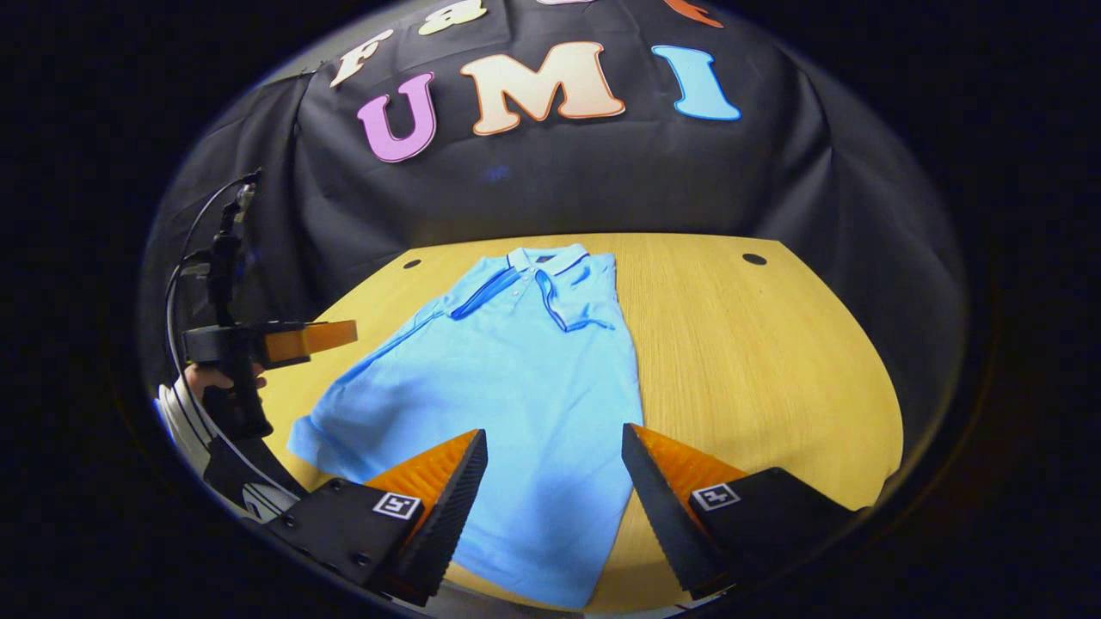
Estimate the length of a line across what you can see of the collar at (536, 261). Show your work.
True span: about 14.3 cm
Edges: (509, 263), (581, 258)
Span in the image = sqrt((581 - 509)^2 + (263 - 258)^2) = 72 px
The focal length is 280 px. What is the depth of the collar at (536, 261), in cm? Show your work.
Depth = focal length * true span / span in the image = 280 * 14.3 / 72 = 55.6 cm
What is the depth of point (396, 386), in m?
0.299
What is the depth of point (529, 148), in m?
0.516
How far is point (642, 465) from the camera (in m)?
0.103
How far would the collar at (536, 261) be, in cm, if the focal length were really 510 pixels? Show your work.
Depth = focal length * true span / span in the image = 510 * 14.3 / 72 = 101.3 cm
